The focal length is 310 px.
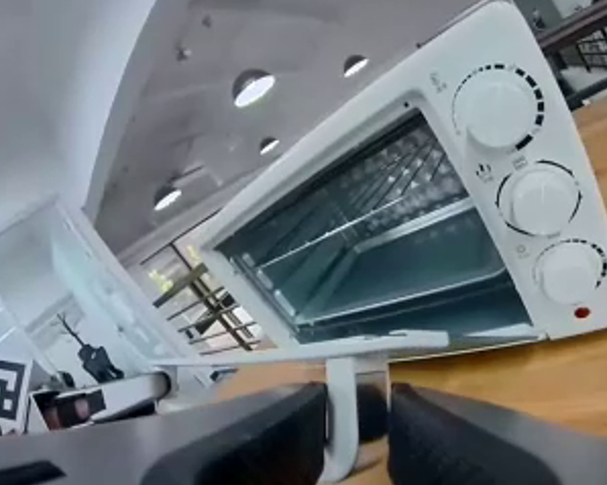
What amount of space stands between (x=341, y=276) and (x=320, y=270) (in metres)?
0.04

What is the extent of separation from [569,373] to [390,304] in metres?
0.20

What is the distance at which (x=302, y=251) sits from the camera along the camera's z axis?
0.50 metres

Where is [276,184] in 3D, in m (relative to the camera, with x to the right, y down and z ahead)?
(-0.025, -0.052, 0.276)

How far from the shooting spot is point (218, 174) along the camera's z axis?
6128 mm

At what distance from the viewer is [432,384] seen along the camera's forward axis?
0.977 feet

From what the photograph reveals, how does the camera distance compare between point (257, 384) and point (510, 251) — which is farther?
point (257, 384)

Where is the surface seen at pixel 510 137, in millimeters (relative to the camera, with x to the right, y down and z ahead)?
(114, -60, 141)

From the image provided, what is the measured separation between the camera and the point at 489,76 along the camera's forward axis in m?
0.14

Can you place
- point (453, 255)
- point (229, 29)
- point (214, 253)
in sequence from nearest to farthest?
point (453, 255)
point (214, 253)
point (229, 29)

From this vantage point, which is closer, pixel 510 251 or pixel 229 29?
pixel 510 251

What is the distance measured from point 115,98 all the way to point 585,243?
7.943 ft

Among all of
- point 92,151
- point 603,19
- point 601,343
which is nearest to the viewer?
point 601,343

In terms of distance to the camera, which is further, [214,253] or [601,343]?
[214,253]

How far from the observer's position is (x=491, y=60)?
13.4 centimetres

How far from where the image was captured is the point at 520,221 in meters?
0.16

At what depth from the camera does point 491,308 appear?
27.5 centimetres

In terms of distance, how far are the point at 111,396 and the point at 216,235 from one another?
0.21 metres

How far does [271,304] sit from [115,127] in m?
2.39

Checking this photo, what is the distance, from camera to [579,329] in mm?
186

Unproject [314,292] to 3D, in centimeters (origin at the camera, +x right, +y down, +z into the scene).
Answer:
(1.7, 8.0, 49.1)

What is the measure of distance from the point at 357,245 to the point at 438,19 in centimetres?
574.5

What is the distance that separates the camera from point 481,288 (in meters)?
0.28
